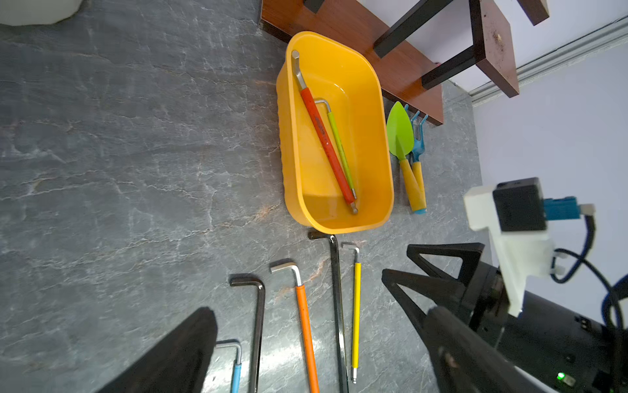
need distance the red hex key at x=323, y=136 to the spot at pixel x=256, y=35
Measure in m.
0.161 m
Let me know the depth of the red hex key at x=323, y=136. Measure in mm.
334 mm
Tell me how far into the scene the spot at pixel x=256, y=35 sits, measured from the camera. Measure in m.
0.311 m
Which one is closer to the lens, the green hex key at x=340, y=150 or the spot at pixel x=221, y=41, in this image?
the spot at pixel x=221, y=41
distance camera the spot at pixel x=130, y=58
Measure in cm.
22.9 cm
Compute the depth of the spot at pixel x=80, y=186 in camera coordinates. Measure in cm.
19.7 cm
